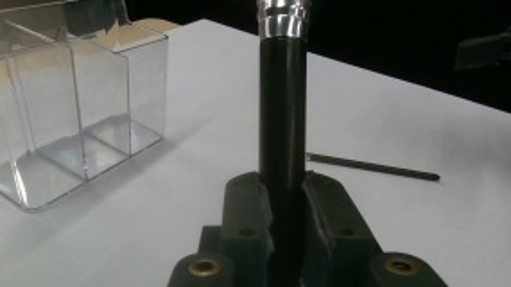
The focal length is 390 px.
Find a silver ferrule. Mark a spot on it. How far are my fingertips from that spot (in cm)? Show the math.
Where the fingertips would meet: pixel (279, 203), depth ≈ 11.2 cm
Silver ferrule: pixel (273, 11), depth ≈ 8.3 cm
Forward = object depth − fingertip depth = 8.3 − 11.2 = -2.9 cm
Right of the fingertips ≈ -0.4 cm
Down from the fingertips ≈ -4.3 cm
Total distance = √(forward² + right² + down²) = √((-2.9)² + (-0.4)² + (-4.3)²) = 5.2 cm
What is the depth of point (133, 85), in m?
0.26
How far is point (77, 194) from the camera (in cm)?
25.4
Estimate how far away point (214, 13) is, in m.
1.10
